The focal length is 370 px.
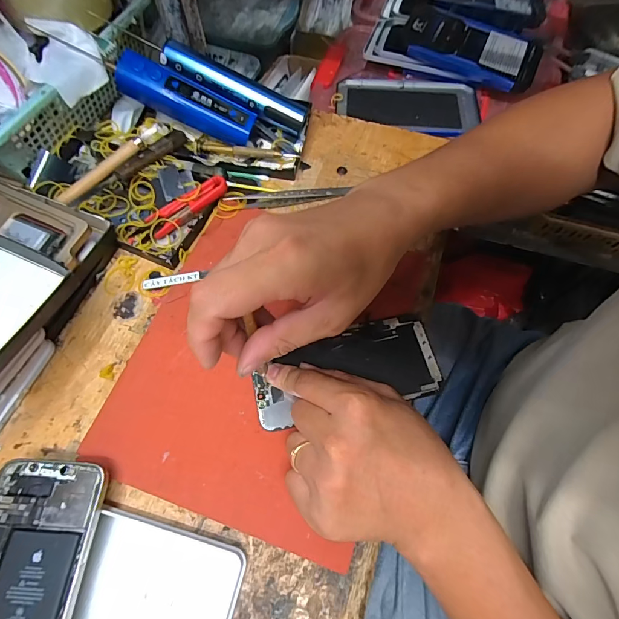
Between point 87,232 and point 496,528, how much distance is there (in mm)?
355

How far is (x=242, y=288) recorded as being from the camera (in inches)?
6.89

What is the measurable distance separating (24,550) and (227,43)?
0.719m

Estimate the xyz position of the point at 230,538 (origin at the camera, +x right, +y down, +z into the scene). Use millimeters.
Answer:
(-53, 152, 248)

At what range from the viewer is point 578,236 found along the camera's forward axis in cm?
53.1

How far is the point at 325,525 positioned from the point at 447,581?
8.1cm

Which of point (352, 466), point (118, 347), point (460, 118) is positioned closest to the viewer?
point (352, 466)

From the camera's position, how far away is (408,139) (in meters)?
0.410

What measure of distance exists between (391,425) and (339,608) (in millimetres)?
122

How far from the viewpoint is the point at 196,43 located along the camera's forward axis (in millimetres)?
378

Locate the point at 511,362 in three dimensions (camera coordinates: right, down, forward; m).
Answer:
(0.237, 0.062, 0.439)

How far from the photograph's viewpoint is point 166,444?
0.880 feet

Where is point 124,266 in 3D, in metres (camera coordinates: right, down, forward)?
(-0.167, -0.038, 0.336)

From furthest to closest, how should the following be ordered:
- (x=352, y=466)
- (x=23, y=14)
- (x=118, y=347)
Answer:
1. (x=23, y=14)
2. (x=118, y=347)
3. (x=352, y=466)

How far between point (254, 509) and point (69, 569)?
0.110 m

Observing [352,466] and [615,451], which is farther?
[615,451]

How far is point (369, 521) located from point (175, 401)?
0.527 ft

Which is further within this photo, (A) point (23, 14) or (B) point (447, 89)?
(B) point (447, 89)

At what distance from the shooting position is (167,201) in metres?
0.346

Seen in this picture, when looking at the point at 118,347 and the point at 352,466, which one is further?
the point at 118,347

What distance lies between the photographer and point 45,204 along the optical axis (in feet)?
1.025

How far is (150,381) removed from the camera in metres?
0.287

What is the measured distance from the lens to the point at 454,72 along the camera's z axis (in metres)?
0.475
